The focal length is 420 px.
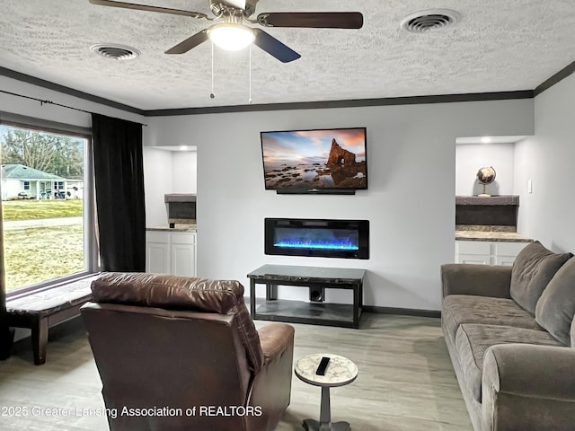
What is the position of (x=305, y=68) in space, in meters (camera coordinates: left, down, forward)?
(-0.16, -1.25, 3.54)

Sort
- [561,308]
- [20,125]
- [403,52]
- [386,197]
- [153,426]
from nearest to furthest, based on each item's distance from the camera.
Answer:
[153,426] → [561,308] → [403,52] → [20,125] → [386,197]

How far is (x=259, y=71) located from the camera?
3643 millimetres

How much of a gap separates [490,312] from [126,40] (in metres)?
3.27

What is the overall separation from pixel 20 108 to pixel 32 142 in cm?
40

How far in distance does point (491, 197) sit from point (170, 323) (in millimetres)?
4399

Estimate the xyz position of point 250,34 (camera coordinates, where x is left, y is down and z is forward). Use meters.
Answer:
(0.19, -0.91, 2.08)

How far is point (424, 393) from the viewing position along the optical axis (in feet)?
9.66

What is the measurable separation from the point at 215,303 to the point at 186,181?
179 inches

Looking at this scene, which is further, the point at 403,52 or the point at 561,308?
the point at 403,52

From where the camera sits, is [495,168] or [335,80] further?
[495,168]

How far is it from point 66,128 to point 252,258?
251 cm

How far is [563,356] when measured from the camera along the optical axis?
6.26 feet

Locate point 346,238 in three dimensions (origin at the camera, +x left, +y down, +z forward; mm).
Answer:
(-693, 270, 4898)

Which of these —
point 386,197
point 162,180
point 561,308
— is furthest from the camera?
point 162,180

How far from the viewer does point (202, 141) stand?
5352 millimetres

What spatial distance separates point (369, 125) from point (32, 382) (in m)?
3.99

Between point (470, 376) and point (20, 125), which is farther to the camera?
point (20, 125)

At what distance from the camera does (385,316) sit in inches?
185

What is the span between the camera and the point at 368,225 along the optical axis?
4.81 m

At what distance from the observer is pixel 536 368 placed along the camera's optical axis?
6.19ft

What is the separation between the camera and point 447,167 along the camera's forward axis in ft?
15.0

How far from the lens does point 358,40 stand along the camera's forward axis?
2834 mm
